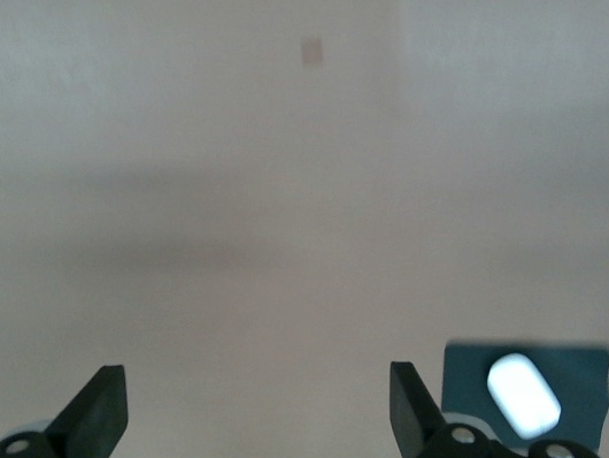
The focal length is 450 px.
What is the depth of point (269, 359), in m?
0.588
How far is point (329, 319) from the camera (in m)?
0.570
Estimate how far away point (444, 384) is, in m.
0.577
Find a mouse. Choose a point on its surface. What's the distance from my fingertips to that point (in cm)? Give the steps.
Where the fingertips would meet: pixel (260, 371), depth ≈ 16.4 cm
Mouse: pixel (523, 394), depth ≈ 54.9 cm
Ahead = object depth − fingertip depth = 54.9 − 16.4 = 38.5 cm
Right of the fingertips ≈ 30.3 cm
Down from the fingertips ≈ 17.5 cm
Straight-line distance = √(ahead² + right² + down²) = √(38.5² + 30.3² + 17.5²) = 52.0 cm
